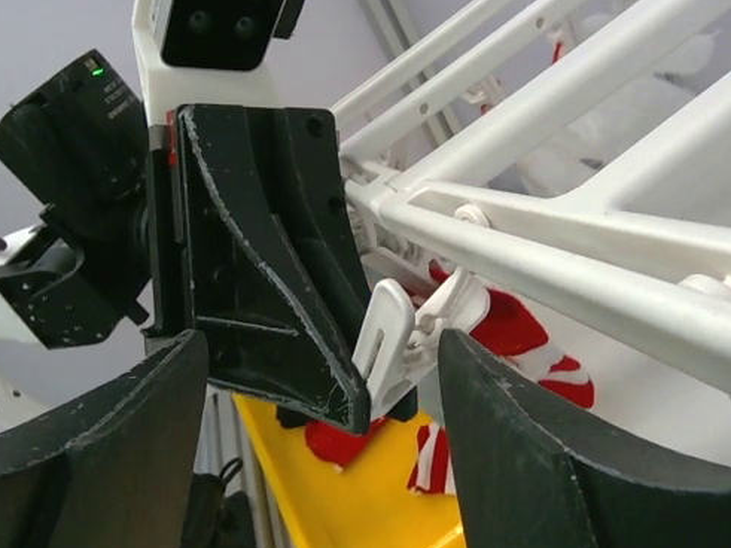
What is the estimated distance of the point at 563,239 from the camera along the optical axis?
0.165 metres

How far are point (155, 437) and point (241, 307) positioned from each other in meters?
0.110

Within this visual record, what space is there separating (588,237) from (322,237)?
87 millimetres

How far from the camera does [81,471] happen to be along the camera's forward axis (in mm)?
73

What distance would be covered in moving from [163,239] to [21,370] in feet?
2.234

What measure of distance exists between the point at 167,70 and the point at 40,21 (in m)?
0.485

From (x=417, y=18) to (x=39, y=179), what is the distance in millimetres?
543

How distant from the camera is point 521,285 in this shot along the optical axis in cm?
16.1

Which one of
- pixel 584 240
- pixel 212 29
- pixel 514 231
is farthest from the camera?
pixel 212 29

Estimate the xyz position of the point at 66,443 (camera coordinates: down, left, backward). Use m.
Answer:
(0.023, 0.040, -0.077)

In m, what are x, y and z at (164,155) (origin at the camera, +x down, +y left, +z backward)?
(-0.044, 0.075, -0.214)

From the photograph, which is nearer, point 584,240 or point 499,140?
point 584,240

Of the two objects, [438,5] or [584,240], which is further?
[438,5]

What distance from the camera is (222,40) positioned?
216 millimetres

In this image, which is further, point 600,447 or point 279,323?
point 279,323

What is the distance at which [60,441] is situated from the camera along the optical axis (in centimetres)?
7.8

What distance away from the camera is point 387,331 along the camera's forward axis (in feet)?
0.515

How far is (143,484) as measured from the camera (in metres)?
0.097

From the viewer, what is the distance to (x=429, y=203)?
22.0 cm

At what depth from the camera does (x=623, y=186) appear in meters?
0.163

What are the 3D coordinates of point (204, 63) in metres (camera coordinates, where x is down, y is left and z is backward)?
(-0.081, 0.062, -0.220)

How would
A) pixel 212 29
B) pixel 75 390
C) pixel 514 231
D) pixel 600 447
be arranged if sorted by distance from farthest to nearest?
1. pixel 75 390
2. pixel 212 29
3. pixel 514 231
4. pixel 600 447

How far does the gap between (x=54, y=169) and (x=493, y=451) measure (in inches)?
9.63
